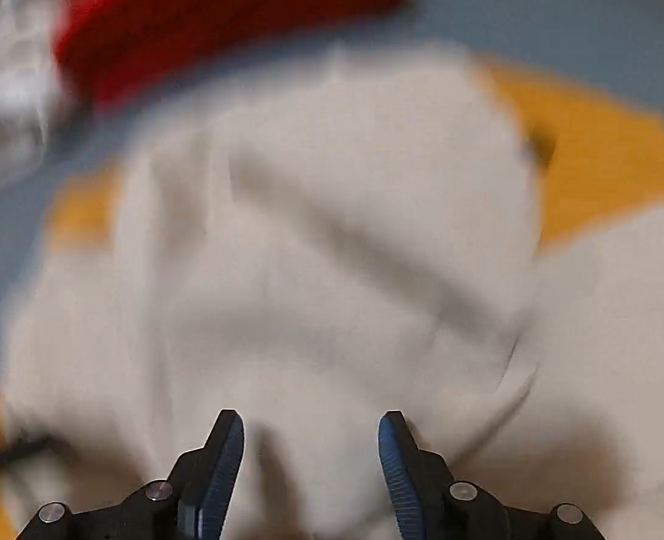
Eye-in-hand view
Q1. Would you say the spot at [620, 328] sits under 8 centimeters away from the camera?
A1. no

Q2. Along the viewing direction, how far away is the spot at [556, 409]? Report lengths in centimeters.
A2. around 13.1 centimeters

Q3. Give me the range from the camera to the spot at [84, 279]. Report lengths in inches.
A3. around 9.2 inches

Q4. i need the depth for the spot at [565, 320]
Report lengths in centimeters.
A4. around 14.9 centimeters

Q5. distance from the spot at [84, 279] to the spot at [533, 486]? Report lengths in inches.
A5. around 11.8 inches

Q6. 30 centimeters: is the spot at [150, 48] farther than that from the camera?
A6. yes

